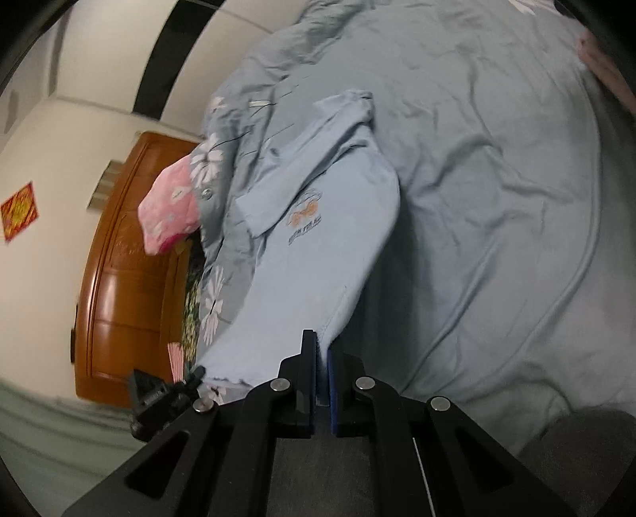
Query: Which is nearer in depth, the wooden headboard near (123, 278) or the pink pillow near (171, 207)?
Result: the pink pillow
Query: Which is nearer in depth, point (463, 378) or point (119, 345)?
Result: point (463, 378)
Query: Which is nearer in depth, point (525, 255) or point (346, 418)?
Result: point (346, 418)
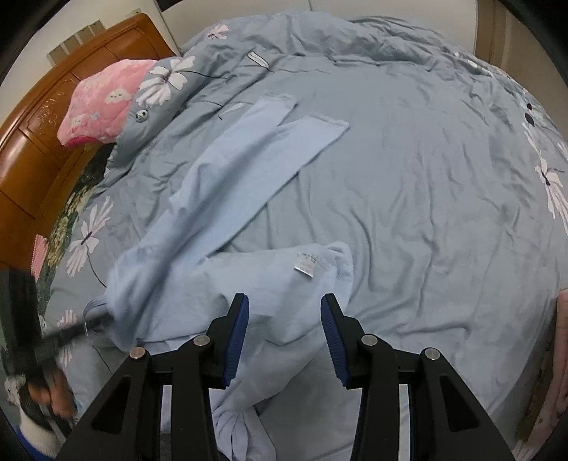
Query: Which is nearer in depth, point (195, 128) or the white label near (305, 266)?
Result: the white label near (305, 266)
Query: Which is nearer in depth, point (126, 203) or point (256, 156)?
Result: point (256, 156)
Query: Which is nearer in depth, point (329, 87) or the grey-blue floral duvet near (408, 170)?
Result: the grey-blue floral duvet near (408, 170)
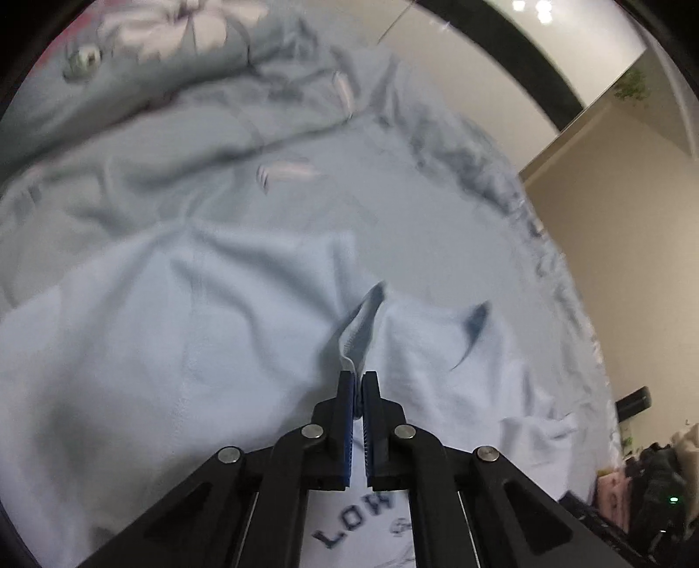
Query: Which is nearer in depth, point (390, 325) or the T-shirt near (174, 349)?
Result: the T-shirt near (174, 349)
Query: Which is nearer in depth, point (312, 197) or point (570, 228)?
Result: point (312, 197)
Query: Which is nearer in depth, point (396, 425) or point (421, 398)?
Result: point (396, 425)
